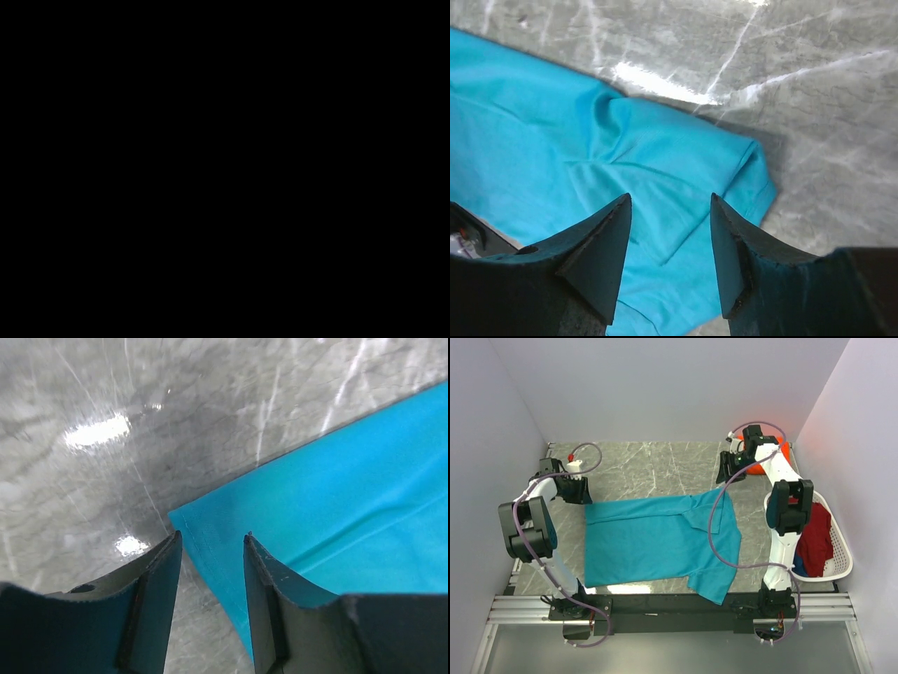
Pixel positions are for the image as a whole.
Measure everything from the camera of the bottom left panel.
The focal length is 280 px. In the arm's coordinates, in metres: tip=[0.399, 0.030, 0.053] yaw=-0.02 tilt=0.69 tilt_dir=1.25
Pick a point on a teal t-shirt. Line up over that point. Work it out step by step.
Teal t-shirt: at (350, 491)
Going straight down, the gripper lands at: (201, 520)
Error right in the picture ~ 0.115 m
Error up in the picture ~ 0.016 m
Picture right, in the arm's axes = (cos(yaw), sin(yaw)) = (cos(-0.02), sin(-0.02)) = (1.000, -0.020)
Picture up, in the arm's axes = (-sin(yaw), cos(yaw)) = (0.020, 1.000)
Move = error right * picture right + error up * picture up = 0.115 * (1.000, -0.020) + 0.016 * (0.020, 1.000) = (0.115, 0.014) m
New position = tip + move = (0.399, 0.030) + (0.115, 0.014) = (0.514, 0.044) m
Length of the move = sqrt(0.115**2 + 0.014**2) = 0.116 m
Lined up already (within 0.02 m)? 0.116 >= 0.02, so no
